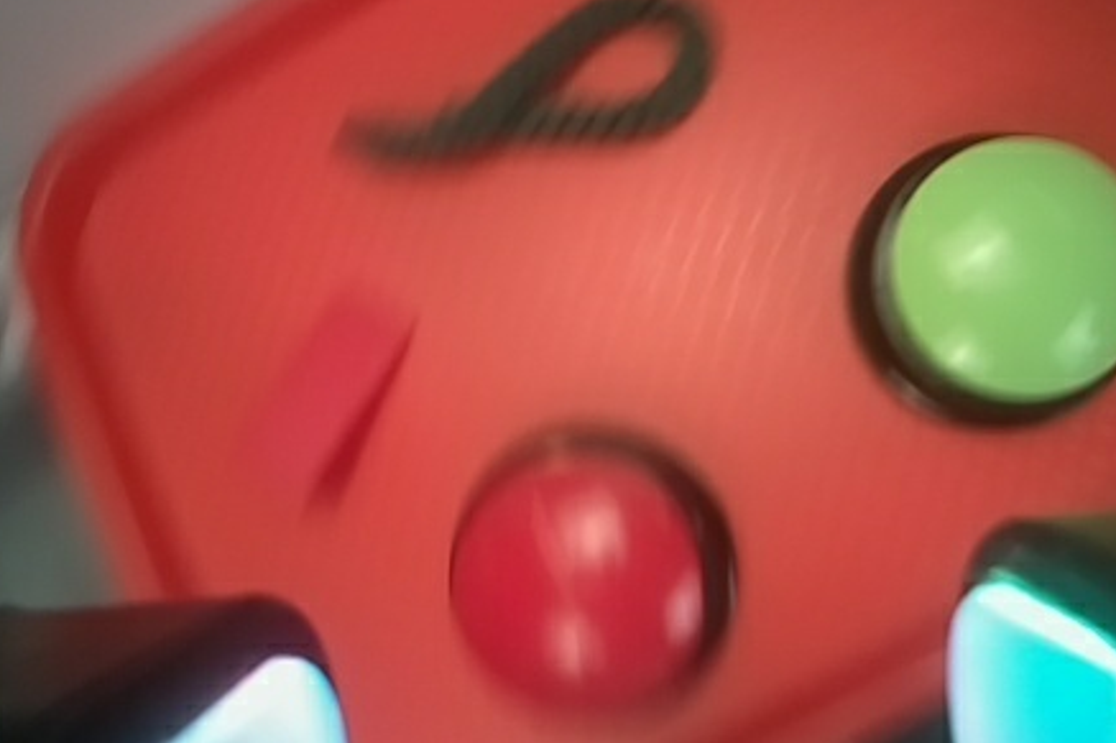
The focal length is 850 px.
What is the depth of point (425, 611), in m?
0.27
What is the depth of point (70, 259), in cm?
29.7
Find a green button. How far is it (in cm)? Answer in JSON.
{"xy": [1017, 259], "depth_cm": 23.0}
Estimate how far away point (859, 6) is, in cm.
27.5
